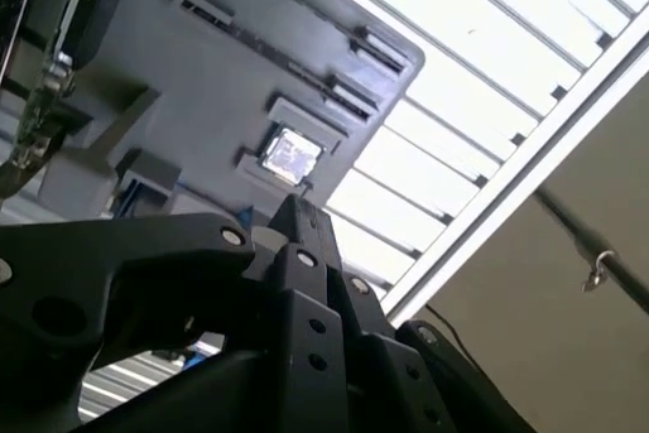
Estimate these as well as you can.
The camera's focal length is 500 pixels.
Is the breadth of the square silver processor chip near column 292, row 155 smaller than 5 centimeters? Yep
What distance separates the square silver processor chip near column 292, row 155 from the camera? 35.4 centimeters
